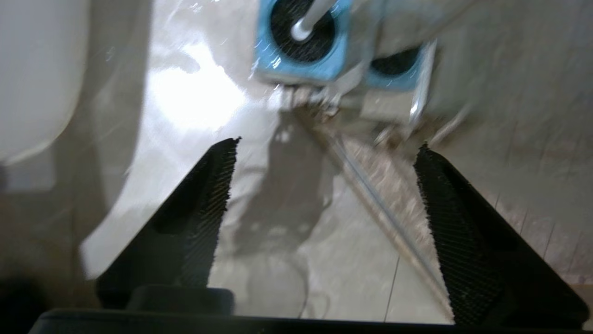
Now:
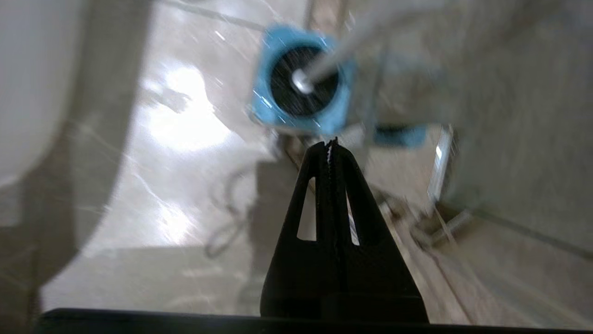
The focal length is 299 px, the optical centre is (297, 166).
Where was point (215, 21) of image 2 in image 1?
out of view
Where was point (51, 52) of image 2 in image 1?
[63, 22]
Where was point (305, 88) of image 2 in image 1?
[305, 33]
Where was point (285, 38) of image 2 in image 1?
out of view
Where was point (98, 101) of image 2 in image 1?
[112, 68]
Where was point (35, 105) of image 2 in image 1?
[55, 75]
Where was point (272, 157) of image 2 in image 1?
[280, 114]
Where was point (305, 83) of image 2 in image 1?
[306, 28]
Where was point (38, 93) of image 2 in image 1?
[56, 64]
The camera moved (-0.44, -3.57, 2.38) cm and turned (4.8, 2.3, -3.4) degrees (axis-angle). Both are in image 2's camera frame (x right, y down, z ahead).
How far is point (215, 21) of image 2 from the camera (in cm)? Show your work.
In image 1: out of view, so can't triangulate
Depth: about 48.1 cm
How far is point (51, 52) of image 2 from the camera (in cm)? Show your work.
In image 1: (63, 22)
Lens distortion: small
Without the rotation = (63, 22) rotated by (-4.8, -2.3, 3.4) degrees = (61, 34)
Disparity in y = 34 - 52 = -18 px
Pixels from centre = 34 - 166 = -132 px
Depth = (focal length * move down - pixels from centre * move ahead) / disparity = (299 * (-3.57) - (-132) * 2.38) / (-18) = (-1067.43 - (-314.16)) / (-18) = -753.27 / (-18) = 41.8 cm
